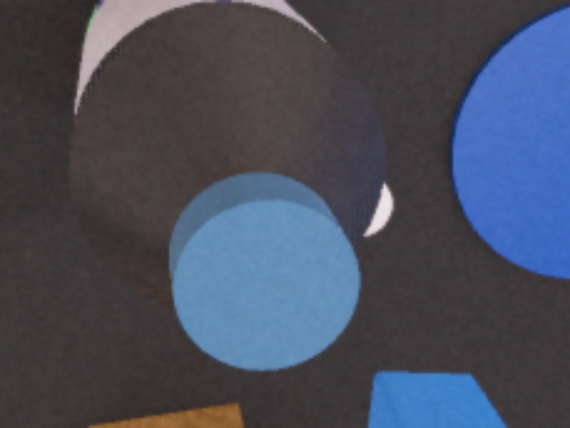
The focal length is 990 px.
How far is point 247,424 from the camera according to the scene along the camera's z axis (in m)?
0.39

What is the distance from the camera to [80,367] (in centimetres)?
37.0

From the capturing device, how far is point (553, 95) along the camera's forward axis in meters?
0.36

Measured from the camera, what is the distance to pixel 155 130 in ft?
0.61

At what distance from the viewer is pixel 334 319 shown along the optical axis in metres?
0.17
